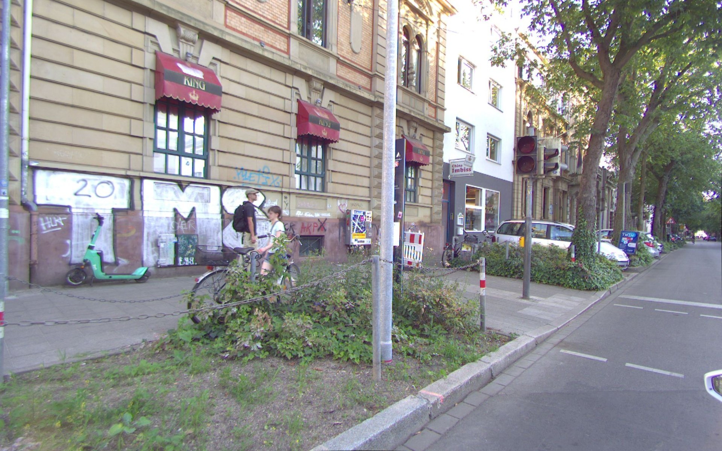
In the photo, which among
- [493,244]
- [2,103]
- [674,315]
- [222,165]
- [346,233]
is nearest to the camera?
[2,103]

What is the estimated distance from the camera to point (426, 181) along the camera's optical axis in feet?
49.0

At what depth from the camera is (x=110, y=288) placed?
610 centimetres

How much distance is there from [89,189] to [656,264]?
20.0 m

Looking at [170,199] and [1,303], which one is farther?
[170,199]

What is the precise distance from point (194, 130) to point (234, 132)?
89 centimetres

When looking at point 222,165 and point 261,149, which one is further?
point 261,149

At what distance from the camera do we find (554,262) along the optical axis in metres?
9.60

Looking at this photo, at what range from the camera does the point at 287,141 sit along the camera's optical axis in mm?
9747

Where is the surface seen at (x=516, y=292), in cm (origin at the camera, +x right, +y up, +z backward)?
(326, -132, -790)

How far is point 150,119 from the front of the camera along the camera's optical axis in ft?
24.2

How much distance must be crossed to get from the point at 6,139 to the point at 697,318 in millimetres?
11517

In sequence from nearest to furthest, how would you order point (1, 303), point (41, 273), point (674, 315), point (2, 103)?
point (1, 303) < point (2, 103) < point (41, 273) < point (674, 315)

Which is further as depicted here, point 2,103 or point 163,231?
point 163,231

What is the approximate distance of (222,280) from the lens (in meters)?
4.36

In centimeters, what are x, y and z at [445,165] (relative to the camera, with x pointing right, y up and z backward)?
(357, 263, -1618)

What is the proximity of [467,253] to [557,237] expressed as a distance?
14.5ft

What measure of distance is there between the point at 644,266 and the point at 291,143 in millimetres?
14432

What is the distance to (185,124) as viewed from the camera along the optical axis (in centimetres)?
791

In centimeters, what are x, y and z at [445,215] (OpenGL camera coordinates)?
(373, 54, -1690)

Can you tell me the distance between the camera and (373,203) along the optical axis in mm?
12301

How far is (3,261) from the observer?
5.61 meters

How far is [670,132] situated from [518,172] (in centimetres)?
1781
